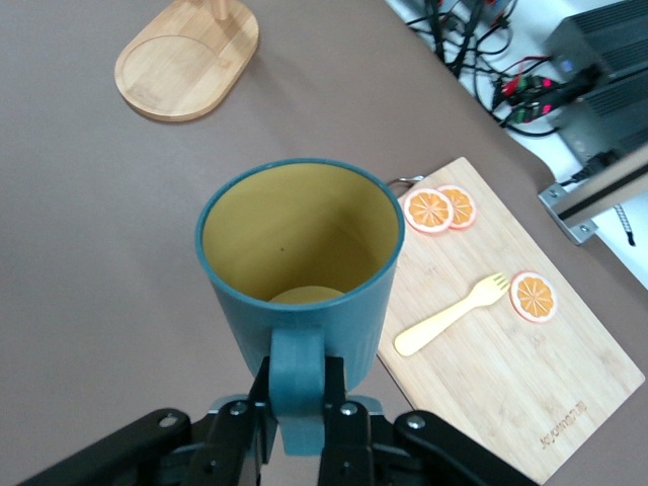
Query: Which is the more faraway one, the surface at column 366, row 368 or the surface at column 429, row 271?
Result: The surface at column 429, row 271.
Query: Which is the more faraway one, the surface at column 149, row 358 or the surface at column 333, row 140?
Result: The surface at column 333, row 140.
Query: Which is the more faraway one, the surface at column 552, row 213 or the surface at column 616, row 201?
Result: The surface at column 552, row 213.
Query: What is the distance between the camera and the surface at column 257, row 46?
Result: Roughly 53.3 cm.
